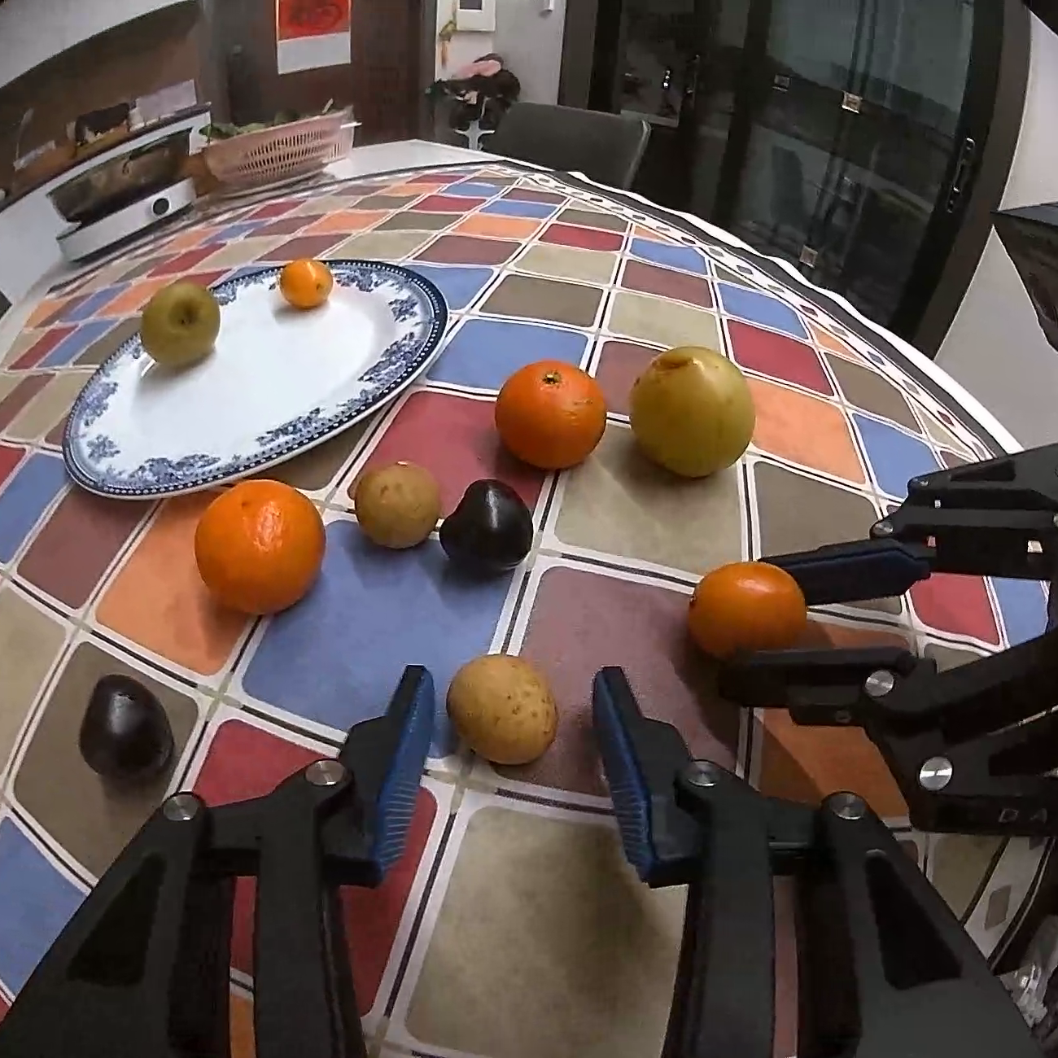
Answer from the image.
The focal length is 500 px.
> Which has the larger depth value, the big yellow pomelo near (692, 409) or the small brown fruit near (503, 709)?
the big yellow pomelo
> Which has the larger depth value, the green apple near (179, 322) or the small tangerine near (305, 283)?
the small tangerine
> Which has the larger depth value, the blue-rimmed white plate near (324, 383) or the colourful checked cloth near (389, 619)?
the blue-rimmed white plate
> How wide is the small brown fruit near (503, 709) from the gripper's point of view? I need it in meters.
0.025 meters
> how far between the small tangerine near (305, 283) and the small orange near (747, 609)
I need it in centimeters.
27.6 centimeters
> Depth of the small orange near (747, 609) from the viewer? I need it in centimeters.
12.2 centimeters
